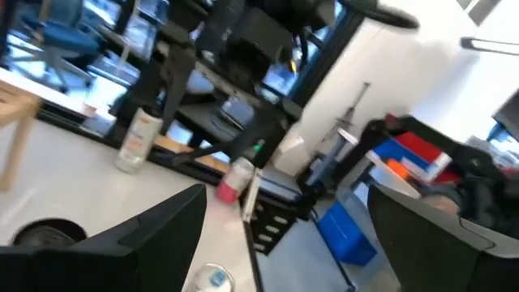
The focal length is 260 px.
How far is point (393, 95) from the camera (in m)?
3.60
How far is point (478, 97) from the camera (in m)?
3.49
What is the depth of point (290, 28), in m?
0.29
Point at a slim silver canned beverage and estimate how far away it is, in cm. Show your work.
Location: (147, 122)
Edges: (126, 136), (151, 147)
Span in pixels = sqrt((151 - 126)^2 + (147 - 136)^2) = 27 px
Physical span: about 5.8 cm
Depth = focal length * physical span / span in pixels = 260 * 5.8 / 27 = 55.9 cm
